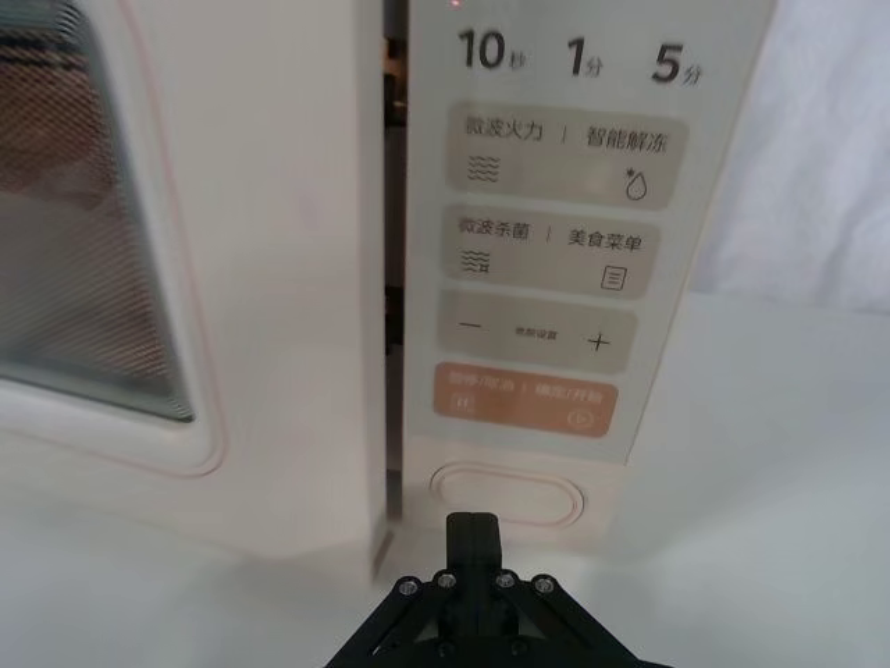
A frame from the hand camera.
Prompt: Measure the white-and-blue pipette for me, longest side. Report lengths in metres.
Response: I can't tell, because I don't see any white-and-blue pipette.

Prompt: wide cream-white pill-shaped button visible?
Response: Yes.

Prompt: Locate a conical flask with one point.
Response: I can't find the conical flask in this picture.

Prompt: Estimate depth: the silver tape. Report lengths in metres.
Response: No silver tape in view, so I can't say.

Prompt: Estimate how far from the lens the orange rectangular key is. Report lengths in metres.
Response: 0.179 meters.

